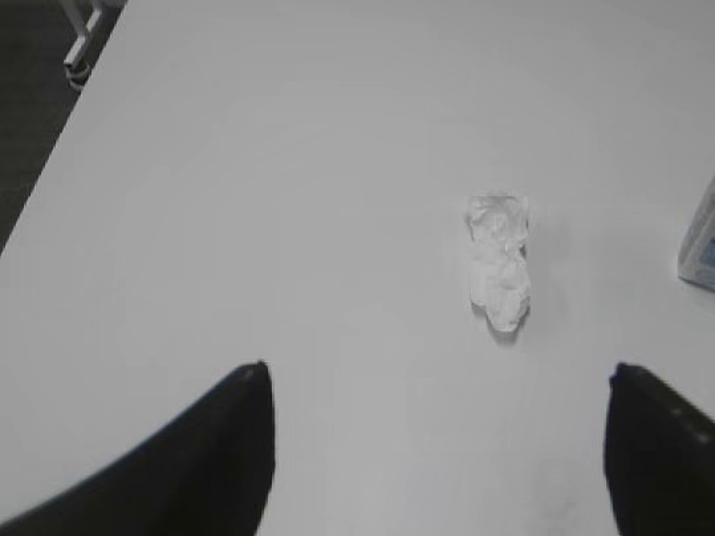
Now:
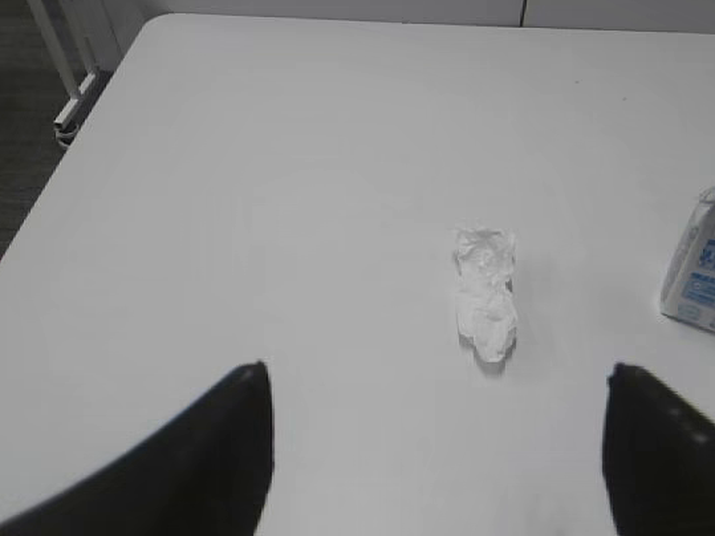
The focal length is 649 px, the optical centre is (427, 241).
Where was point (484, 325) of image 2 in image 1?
[497, 294]
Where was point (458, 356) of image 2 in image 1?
[470, 324]
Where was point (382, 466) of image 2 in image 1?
[395, 436]
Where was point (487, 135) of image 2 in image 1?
[501, 87]
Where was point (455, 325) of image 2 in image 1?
[467, 293]
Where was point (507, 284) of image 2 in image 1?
[520, 250]
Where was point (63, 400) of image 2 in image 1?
[81, 371]
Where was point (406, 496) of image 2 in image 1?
[418, 466]
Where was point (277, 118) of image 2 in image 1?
[283, 72]
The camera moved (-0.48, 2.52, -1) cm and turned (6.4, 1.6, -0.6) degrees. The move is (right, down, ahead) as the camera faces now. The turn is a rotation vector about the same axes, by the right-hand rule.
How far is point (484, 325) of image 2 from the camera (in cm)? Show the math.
Match in image 1: (497, 294)
Lens distortion: small
With the camera's turn undone = (497, 294) rotated by (-6.4, -1.6, 0.6) degrees = (479, 368)
Parallax in y = 368 - 325 = 43 px
Pixels from centre = 368 - 241 = 127 px
Depth = (focal length * move down - pixels from centre * move ahead) / parallax = (649 * 2.52 - 127 * (-1)) / 43 = (1635.48 - (-127)) / 43 = 1762.48 / 43 = 41.0 cm
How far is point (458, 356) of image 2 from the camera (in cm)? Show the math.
Match in image 1: (470, 324)
Lens distortion: small
With the camera's turn undone = (470, 324) rotated by (-6.4, -1.6, 0.6) degrees = (451, 399)
Parallax in y = 399 - 356 = 43 px
Pixels from centre = 399 - 241 = 158 px
Depth = (focal length * move down - pixels from centre * move ahead) / parallax = (649 * 2.52 - 158 * (-1)) / 43 = (1635.48 - (-158)) / 43 = 1793.48 / 43 = 41.7 cm
